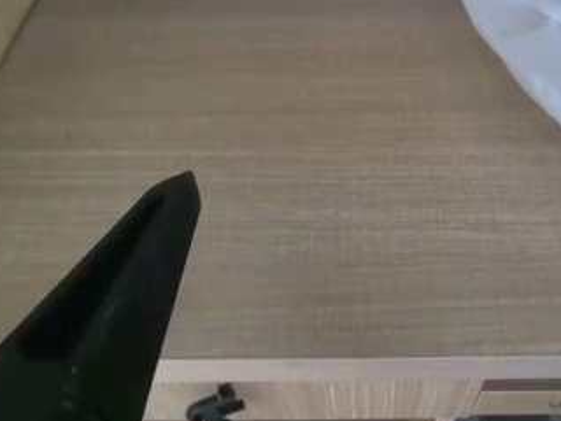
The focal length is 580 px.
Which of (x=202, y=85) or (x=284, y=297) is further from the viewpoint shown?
(x=202, y=85)

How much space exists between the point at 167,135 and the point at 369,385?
0.189 m

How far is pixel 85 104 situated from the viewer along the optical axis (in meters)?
0.380

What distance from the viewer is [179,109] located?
1.211 ft

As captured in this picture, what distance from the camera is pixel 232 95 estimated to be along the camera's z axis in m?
0.373

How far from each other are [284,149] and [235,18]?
5.23 inches

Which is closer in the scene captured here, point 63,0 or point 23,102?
point 23,102

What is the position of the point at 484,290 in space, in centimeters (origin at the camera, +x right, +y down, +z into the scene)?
(10.2, 4.0, 27.5)

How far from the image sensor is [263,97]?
0.369 meters

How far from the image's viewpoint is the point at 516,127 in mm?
334

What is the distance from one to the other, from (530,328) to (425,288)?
54mm

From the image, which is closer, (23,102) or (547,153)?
(547,153)

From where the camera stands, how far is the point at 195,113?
1.200 feet

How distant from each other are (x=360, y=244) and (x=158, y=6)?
0.251 m

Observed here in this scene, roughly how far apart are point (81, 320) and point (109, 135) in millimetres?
283

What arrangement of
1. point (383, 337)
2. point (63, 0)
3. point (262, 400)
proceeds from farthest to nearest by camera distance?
point (63, 0) → point (262, 400) → point (383, 337)

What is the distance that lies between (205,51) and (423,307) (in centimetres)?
23.2

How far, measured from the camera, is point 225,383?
284 mm

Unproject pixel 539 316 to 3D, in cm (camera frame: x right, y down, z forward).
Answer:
(12.6, 5.2, 26.3)

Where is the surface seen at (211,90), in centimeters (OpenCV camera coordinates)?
(-4.2, -7.6, 37.7)

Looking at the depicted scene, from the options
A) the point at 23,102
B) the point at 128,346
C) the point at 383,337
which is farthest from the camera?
the point at 23,102

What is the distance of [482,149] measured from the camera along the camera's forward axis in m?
0.326

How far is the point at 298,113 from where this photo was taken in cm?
35.8
